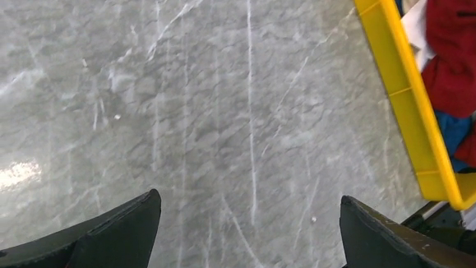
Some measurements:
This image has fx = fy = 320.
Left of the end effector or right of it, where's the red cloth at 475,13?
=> Right.
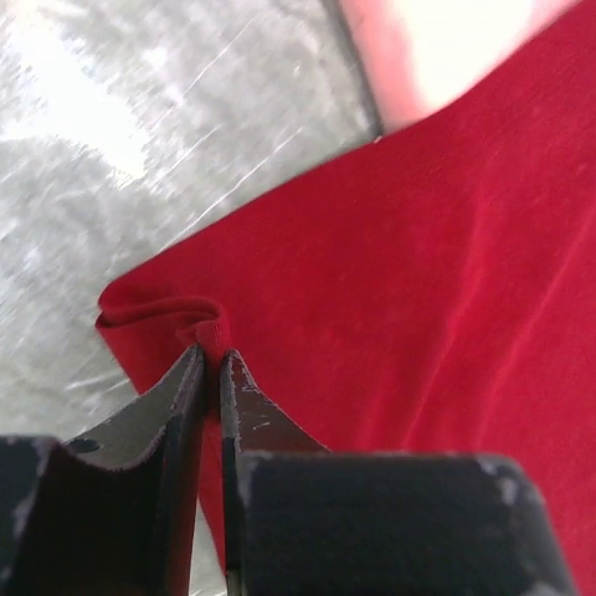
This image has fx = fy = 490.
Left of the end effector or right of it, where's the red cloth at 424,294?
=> Right.
